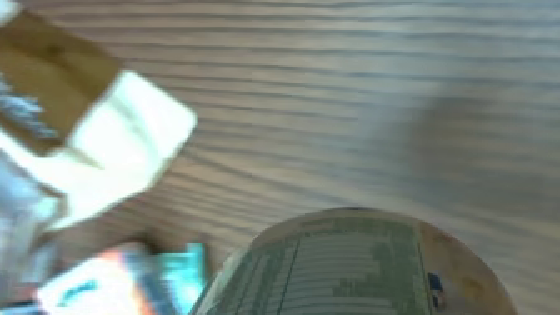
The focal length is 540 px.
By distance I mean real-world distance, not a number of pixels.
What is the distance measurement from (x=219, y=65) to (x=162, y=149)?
0.05 m

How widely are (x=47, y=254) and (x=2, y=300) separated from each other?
0.112 feet

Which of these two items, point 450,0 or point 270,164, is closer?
point 450,0

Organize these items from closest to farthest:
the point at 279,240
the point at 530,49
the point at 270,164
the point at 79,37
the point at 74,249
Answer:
the point at 279,240, the point at 530,49, the point at 270,164, the point at 79,37, the point at 74,249

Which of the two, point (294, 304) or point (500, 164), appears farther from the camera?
point (500, 164)

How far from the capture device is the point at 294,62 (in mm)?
268

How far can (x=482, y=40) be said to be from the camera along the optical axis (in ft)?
0.78

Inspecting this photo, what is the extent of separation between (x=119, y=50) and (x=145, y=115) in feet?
0.12

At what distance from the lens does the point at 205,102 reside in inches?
11.33

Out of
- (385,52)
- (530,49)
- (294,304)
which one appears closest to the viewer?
(294,304)

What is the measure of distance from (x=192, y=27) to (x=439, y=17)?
0.399 ft

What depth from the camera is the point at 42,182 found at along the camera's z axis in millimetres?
288

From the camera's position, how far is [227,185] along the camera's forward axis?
0.960 feet

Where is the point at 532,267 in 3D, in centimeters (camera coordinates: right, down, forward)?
(12.3, 5.3, 24.6)

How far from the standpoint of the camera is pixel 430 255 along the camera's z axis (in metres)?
0.09

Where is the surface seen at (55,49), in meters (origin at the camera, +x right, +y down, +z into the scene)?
(-0.114, -0.055, 0.302)

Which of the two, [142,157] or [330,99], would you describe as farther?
[142,157]

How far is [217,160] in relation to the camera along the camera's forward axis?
292 mm

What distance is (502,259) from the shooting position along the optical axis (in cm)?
25.0

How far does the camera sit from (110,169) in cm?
28.8

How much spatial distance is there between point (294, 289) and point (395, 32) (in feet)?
0.64

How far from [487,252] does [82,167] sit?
0.21 metres

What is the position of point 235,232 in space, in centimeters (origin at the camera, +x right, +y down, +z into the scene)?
(-2.3, 4.1, 29.6)
